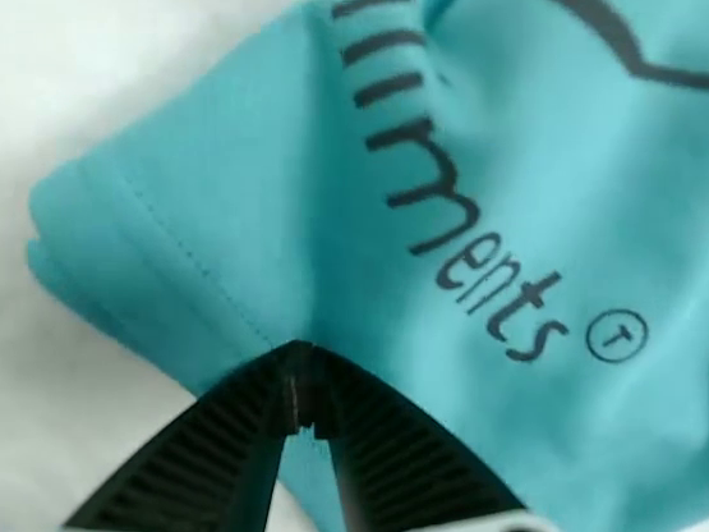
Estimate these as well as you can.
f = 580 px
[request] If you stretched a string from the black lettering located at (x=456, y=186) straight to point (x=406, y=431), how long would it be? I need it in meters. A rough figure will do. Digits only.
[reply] 0.05
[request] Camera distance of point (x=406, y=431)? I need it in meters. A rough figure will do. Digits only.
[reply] 0.10
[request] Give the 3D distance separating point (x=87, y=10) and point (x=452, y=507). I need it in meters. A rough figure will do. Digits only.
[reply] 0.10
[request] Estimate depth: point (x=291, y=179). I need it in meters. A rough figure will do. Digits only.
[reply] 0.12
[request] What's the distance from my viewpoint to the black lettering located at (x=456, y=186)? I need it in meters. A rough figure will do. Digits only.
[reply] 0.11
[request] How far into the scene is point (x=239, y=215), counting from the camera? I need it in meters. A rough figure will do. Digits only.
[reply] 0.12
